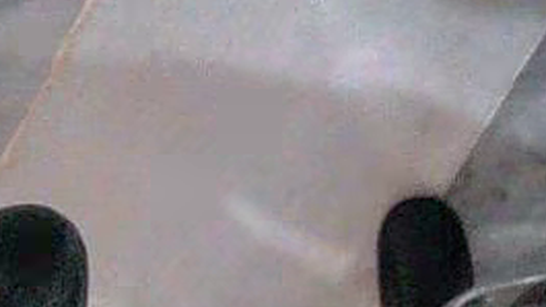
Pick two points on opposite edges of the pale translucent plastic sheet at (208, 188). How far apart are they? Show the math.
Physical size ≈ 29.3 cm
Opposite edges: (38, 100), (374, 275)
Apparent size = sqrt((374 - 38)^2 + (275 - 100)^2) = 379 px
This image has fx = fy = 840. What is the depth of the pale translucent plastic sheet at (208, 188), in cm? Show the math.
Depth = focal length * physical size / apparent size = 840 * 29.3 / 379 = 64.9 cm
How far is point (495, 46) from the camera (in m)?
0.613
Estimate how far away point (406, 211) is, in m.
0.616
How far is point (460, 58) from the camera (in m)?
0.617
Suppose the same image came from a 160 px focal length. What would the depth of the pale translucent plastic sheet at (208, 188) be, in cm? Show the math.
Depth = focal length * physical size / apparent size = 160 * 29.3 / 379 = 12.4 cm
